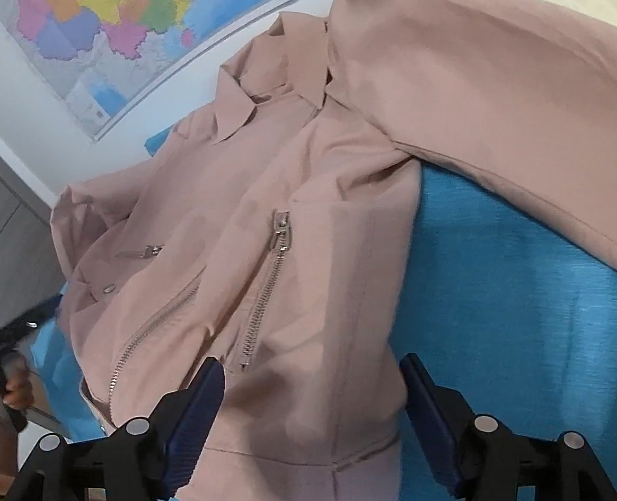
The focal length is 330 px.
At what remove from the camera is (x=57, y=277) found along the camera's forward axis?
1.070m

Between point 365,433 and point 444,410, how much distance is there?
0.098 feet

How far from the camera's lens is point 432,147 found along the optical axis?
0.160 metres

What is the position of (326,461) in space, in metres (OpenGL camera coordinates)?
(0.006, -0.065, -0.085)

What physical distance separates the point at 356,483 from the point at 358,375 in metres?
0.037

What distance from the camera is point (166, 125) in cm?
56.7

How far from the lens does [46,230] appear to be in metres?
1.029

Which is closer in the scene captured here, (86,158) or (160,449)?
(160,449)

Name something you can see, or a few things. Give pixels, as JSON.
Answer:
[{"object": "coloured map", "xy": [123, 6]}, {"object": "dusty-pink zip jacket", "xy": [318, 233]}]

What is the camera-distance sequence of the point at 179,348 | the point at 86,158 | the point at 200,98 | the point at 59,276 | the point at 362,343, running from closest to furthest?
the point at 362,343
the point at 179,348
the point at 200,98
the point at 86,158
the point at 59,276

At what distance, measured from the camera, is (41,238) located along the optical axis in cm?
101.1

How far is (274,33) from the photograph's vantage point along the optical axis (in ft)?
1.046

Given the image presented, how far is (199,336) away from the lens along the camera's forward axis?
0.549 feet

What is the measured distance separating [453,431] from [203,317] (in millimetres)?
141

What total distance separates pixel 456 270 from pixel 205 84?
1.634 ft

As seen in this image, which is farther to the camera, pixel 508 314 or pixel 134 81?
pixel 134 81

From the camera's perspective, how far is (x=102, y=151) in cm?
67.4

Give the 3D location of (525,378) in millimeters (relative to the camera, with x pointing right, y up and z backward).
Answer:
(77, -44, -90)
